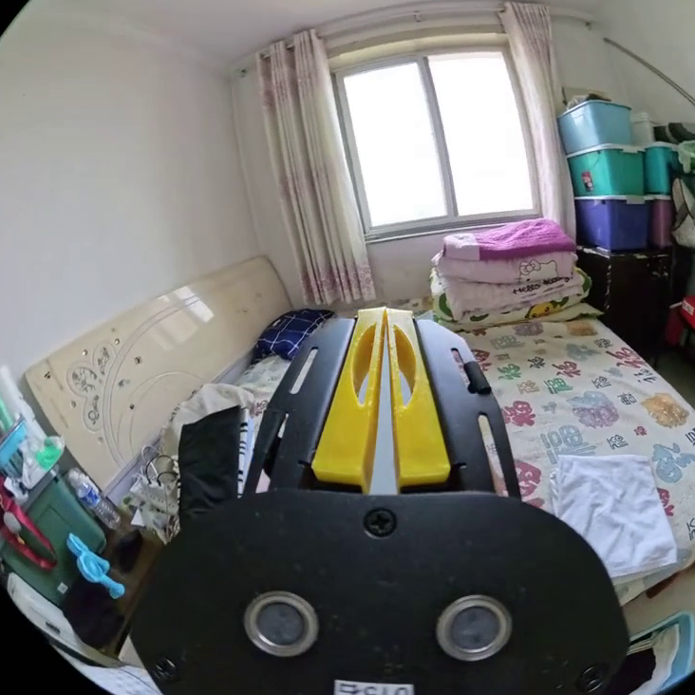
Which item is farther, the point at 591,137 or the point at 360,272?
the point at 360,272

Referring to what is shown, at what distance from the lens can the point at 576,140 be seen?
0.929 metres

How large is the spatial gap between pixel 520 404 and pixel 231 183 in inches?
96.45

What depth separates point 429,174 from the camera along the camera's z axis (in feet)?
5.846

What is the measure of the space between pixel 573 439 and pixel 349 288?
176.2 centimetres

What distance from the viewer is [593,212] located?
1.059 m

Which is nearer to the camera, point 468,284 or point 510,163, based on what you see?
point 468,284

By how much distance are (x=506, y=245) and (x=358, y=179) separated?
1346 mm

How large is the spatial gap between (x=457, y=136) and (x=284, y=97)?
1397 millimetres

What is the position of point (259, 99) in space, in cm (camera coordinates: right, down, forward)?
(-83.2, -202.4, 159.5)

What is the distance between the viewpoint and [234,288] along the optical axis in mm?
1878

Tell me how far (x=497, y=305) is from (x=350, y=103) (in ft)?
6.496

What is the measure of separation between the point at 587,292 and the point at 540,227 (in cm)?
47.6

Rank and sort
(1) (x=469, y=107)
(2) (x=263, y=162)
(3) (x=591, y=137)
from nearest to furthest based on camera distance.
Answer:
(3) (x=591, y=137) < (1) (x=469, y=107) < (2) (x=263, y=162)

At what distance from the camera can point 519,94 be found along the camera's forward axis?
1.166 metres

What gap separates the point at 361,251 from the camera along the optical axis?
1.913 metres

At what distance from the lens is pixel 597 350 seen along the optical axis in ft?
2.970

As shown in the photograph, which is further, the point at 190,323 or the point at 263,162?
the point at 263,162

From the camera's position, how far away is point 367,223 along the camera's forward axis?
2.050 metres

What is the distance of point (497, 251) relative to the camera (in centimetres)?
115.1

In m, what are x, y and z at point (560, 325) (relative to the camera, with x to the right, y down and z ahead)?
(1.138, -0.093, 1.148)

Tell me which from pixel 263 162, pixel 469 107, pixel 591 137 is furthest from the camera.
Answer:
pixel 263 162

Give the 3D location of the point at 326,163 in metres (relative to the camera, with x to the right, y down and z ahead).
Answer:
(-0.190, -1.298, 1.645)
